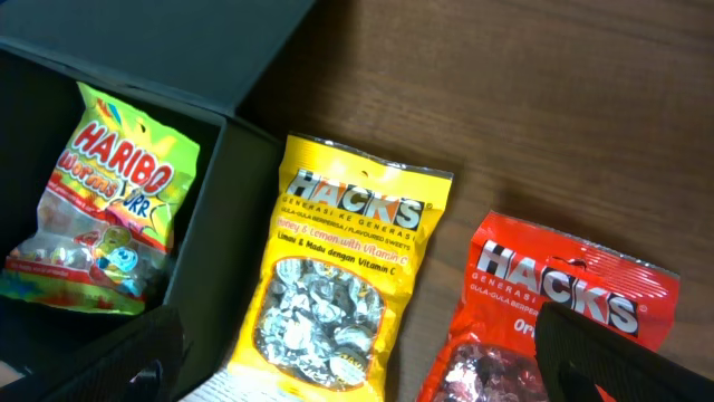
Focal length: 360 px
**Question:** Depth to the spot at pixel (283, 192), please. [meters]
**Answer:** around 0.242 meters

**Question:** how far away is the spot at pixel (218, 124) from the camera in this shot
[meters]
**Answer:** around 0.228 meters

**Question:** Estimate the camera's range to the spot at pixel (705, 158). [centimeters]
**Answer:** around 20.9 centimeters

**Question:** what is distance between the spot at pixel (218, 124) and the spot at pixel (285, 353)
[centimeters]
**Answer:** around 15.2 centimeters

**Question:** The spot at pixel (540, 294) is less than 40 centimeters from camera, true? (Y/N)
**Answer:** Y

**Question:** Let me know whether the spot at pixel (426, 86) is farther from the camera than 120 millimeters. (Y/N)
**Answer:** Y

